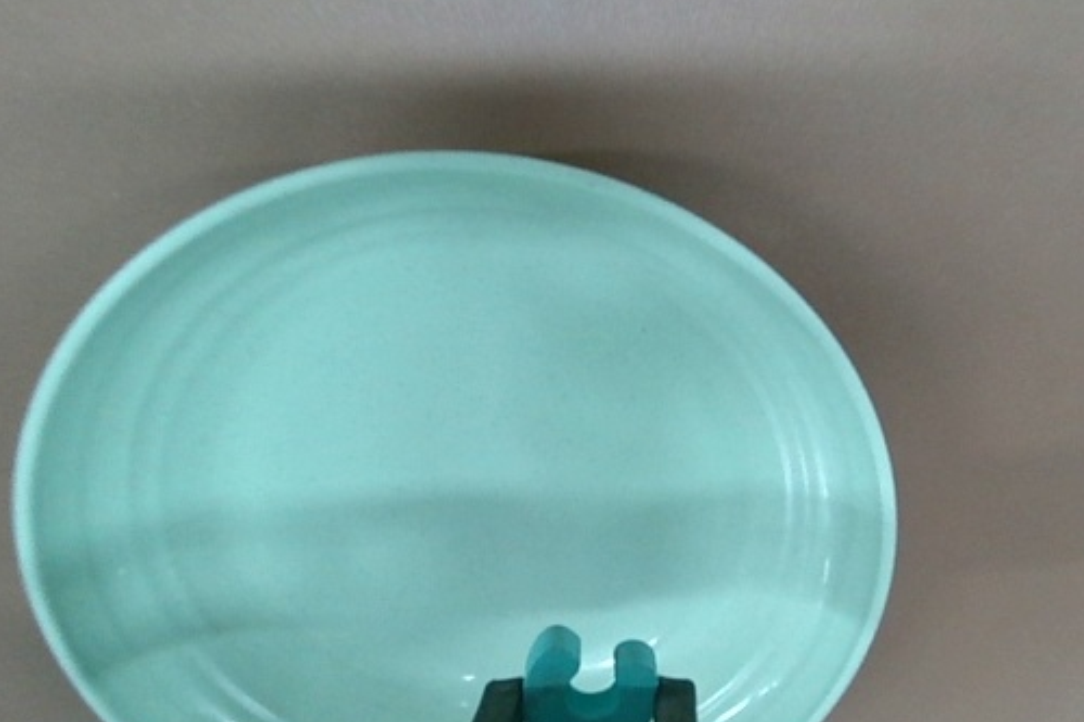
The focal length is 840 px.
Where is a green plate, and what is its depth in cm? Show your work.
Pixel: (373, 423)
Edges: (14, 530), (879, 425)
Apparent size = √((879 - 14)² + (530 - 425)²) = 871 px
True size ≈ 18.8 cm
Depth = focal length × true size / apparent size = 840 × 18.8 / 871 = 18.1 cm
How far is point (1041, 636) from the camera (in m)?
0.252
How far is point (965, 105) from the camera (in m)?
0.183
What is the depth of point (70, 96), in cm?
16.7
